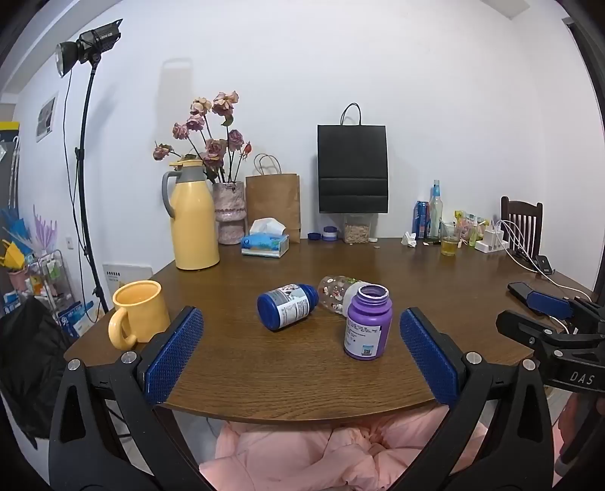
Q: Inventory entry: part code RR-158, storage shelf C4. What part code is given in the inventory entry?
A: The part code is RR-158.
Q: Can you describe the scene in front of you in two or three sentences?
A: I see a brown wooden table against a white wall, holding a yellow mug, a yellow pitcher, a vase of flowers and several bottles, some of them lying down. A black bag with a handle and a brown paper bag are toward the back, along with a tissue pack and assorted small items. A lamp on a black stand is on the left, and someone's pink clothing shows at the near edge of the table.
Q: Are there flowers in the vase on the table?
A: Yes, there are flowers in the vase.
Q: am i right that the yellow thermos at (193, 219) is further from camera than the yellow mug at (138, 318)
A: Yes.
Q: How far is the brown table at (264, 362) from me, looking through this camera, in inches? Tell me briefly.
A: Roughly 11.3 inches.
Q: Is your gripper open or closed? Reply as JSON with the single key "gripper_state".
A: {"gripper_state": "open"}
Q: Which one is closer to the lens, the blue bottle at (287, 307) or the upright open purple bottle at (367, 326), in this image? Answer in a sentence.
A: The upright open purple bottle is the nearer one.
